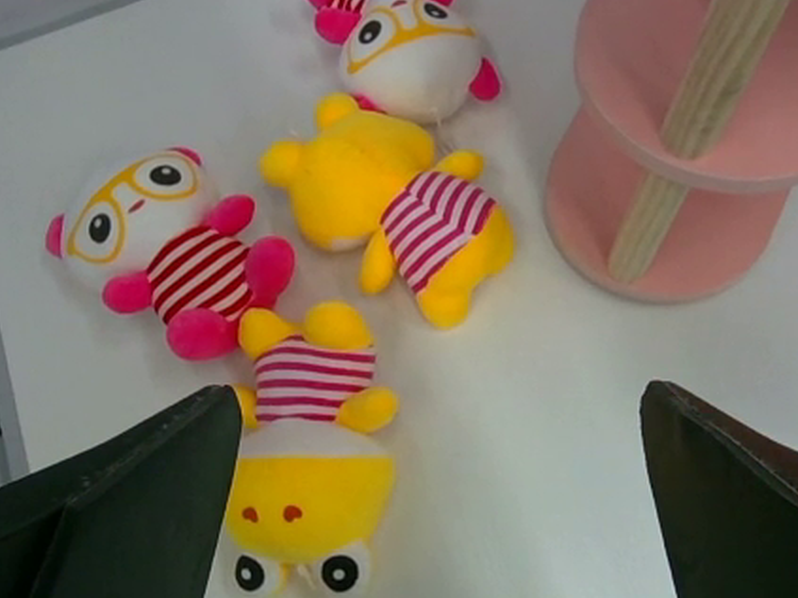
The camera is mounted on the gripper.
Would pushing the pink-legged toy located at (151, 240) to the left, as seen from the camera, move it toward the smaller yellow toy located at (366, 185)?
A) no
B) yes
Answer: A) no
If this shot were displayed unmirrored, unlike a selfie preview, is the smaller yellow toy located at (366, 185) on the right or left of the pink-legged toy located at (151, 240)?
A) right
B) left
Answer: A) right
